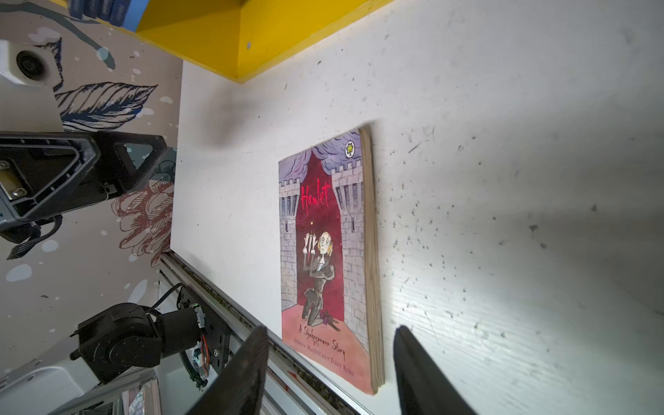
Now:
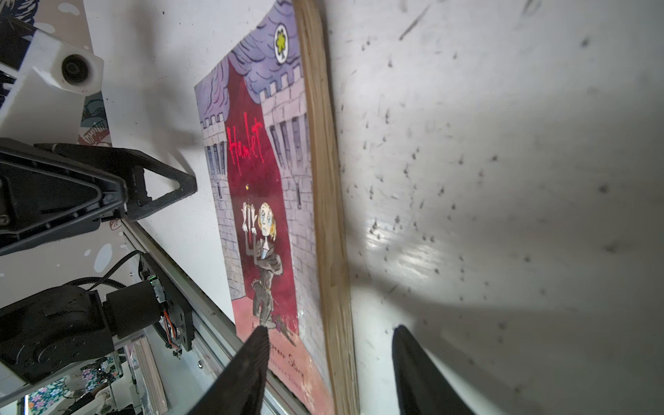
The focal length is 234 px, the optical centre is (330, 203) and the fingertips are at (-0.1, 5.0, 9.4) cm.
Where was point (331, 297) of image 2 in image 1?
[370, 287]
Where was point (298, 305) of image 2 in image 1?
[345, 297]
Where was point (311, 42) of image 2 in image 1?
[366, 150]
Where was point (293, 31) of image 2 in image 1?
[358, 145]
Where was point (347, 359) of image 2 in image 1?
[378, 333]
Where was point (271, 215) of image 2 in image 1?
[329, 239]
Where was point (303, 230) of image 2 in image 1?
[355, 244]
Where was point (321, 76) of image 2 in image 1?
[369, 165]
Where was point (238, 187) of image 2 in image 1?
[303, 223]
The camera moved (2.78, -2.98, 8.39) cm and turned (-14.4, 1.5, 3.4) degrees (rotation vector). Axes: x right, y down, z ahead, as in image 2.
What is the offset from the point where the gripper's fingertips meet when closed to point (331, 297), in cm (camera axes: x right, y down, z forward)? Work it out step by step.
In image 1: (370, 287)
Lens distortion: small
Without the rotation = (370, 287) rotated by (14.4, -1.5, -3.4) degrees = (365, 223)
Disparity in y = 223 - 297 = -74 px
Pixels from centre = 223 - 203 = 20 px
Depth = (focal length × move down - pixels from centre × move ahead) / disparity = (234 × (-2.98) - 20 × 8.39) / (-74) = (-697.32 - 167.8) / (-74) = -865.12 / (-74) = 11.7 cm
Right of the camera ≈ 0.0 cm
Down from the camera ≈ 4.4 cm
Offset = (right, down, depth) - fingertips = (0.0, 4.4, 11.7) - (-0.1, 5.0, 9.4) = (0.1, -0.6, 2.3) cm
Between the fingers? no
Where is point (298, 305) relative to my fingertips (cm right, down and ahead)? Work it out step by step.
In image 1: (345, 297)
Lens distortion: small
Without the rotation = (345, 297) rotated by (14.4, -1.5, -3.4) degrees = (342, 233)
Disparity in y = 233 - 305 = -72 px
Pixels from centre = 233 - 203 = 30 px
Depth = (focal length × move down - pixels from centre × move ahead) / disparity = (234 × (-2.98) - 30 × 8.39) / (-72) = (-697.32 - 251.7) / (-72) = -949.02 / (-72) = 13.2 cm
Right of the camera ≈ -1.8 cm
Down from the camera ≈ 5.4 cm
Offset = (right, down, depth) - fingertips = (-1.8, 5.4, 13.2) - (-0.1, 5.0, 9.4) = (-1.7, 0.4, 3.8) cm
Between the fingers? no
